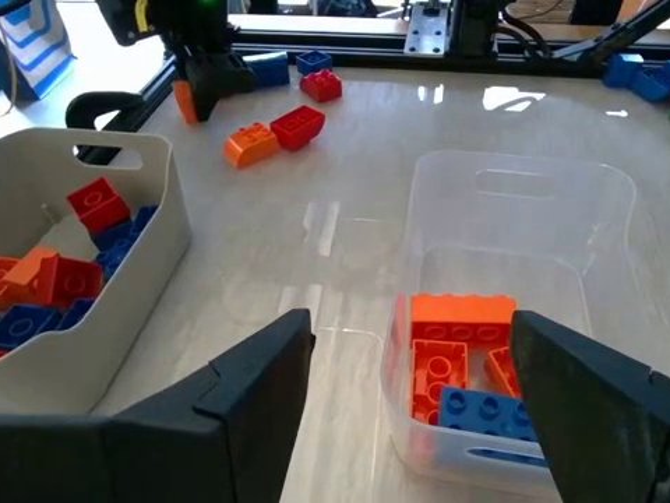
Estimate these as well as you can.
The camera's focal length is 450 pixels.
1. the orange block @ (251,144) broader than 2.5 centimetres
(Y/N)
Y
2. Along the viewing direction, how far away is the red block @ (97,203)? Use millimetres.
About 336 millimetres
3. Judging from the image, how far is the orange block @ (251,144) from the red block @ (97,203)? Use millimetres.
About 150 millimetres
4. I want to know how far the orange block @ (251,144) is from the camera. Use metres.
About 0.431 metres
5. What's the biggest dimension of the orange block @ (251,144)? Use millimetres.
About 52 millimetres
